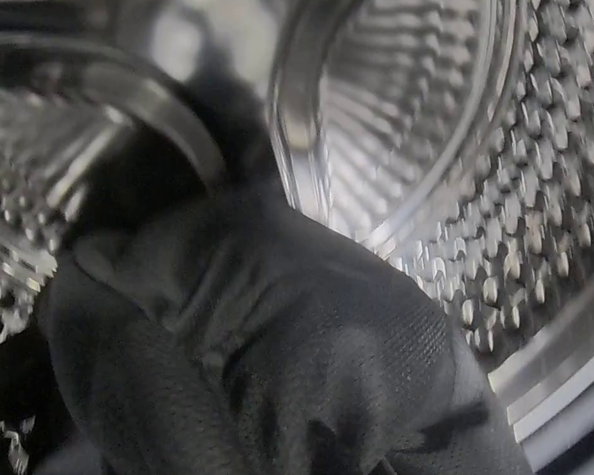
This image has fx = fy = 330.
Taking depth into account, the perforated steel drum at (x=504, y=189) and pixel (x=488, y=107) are eight centimetres apart.
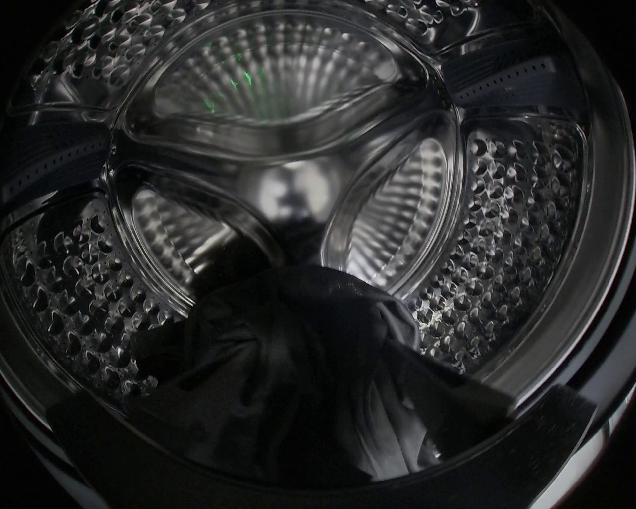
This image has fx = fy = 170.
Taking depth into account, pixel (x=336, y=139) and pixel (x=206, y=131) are thirteen centimetres apart.
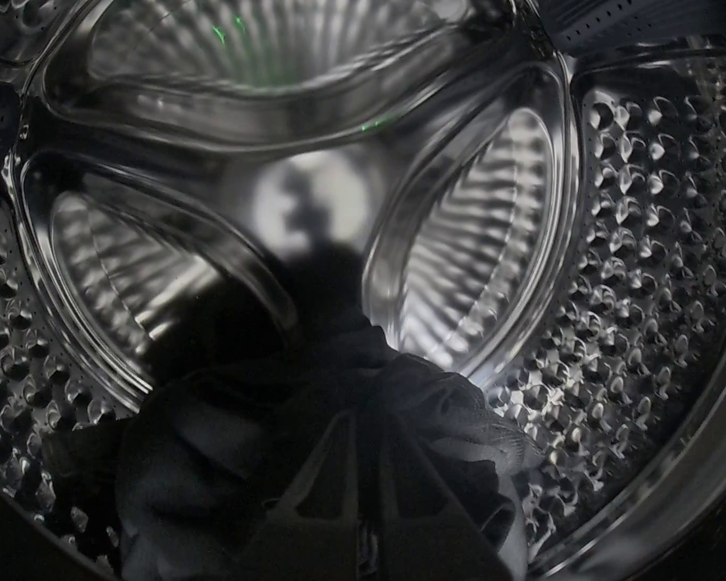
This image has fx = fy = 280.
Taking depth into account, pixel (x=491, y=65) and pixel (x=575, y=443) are thirty-two centimetres apart.
